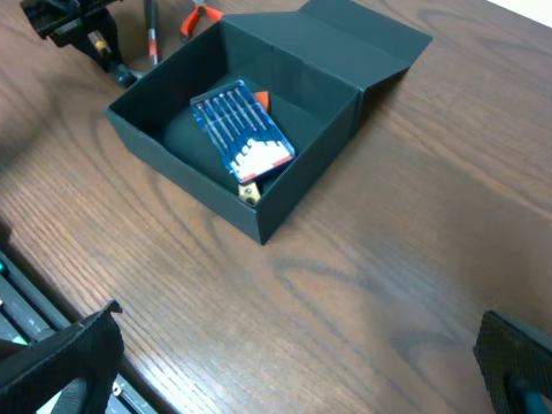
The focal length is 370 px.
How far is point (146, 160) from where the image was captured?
428 mm

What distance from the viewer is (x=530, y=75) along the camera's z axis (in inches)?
19.96

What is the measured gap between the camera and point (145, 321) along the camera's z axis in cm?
36.0

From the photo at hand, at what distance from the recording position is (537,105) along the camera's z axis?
47.9 cm

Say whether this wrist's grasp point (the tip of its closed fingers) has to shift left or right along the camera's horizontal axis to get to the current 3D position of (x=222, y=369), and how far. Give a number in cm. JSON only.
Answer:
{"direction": "left", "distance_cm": 5.2}

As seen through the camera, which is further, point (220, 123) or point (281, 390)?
point (220, 123)

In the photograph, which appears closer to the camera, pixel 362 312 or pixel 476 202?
pixel 362 312

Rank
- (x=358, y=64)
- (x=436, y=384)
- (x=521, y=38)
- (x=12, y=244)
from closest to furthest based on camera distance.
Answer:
(x=436, y=384) < (x=12, y=244) < (x=358, y=64) < (x=521, y=38)

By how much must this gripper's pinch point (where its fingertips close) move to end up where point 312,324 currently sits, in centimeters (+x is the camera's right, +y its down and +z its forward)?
(3.0, 7.8, 25.9)

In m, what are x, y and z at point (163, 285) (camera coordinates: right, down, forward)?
(-0.110, 0.078, 0.376)

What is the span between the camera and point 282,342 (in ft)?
1.14

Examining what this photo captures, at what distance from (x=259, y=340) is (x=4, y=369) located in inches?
11.83

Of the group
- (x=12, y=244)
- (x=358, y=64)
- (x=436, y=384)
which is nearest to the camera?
(x=436, y=384)

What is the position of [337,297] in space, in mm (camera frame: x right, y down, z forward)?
(61, 89, 365)

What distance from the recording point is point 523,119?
18.42 inches

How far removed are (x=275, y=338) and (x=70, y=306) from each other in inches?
7.87

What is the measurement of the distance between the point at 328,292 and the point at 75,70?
0.45 m

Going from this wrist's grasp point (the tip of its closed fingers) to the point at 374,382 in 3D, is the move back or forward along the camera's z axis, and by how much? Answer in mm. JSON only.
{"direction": "forward", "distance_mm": 233}

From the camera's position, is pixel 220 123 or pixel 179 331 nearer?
pixel 179 331

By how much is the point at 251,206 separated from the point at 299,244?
0.307 feet

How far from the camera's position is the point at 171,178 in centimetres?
42.1

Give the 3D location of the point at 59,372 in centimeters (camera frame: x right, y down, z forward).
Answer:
(-4.2, 3.2, 7.4)

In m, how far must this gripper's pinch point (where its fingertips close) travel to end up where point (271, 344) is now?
0.27

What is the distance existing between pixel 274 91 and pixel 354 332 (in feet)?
1.01

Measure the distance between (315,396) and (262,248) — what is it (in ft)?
0.48

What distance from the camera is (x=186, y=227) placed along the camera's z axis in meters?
0.41

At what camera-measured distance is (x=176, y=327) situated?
357 mm
